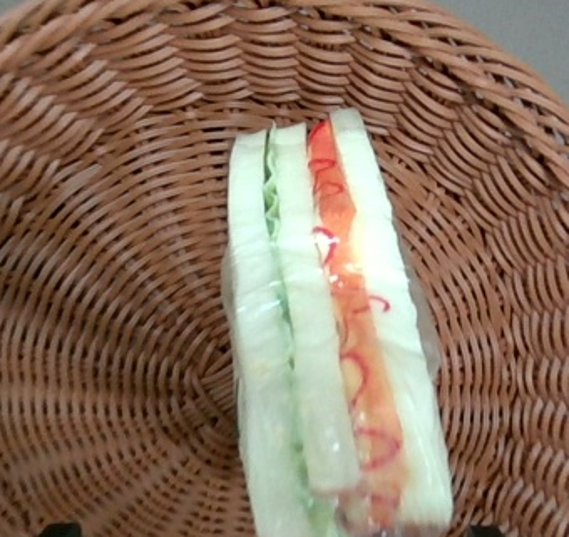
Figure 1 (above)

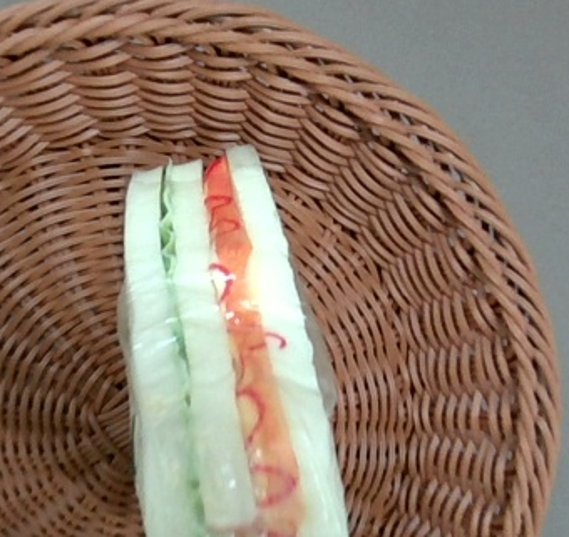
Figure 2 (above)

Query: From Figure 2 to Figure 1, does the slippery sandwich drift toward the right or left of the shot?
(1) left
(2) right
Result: (2) right
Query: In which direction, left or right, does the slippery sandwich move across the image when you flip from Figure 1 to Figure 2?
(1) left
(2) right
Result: (1) left
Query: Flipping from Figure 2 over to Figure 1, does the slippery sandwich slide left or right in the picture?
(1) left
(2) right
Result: (2) right
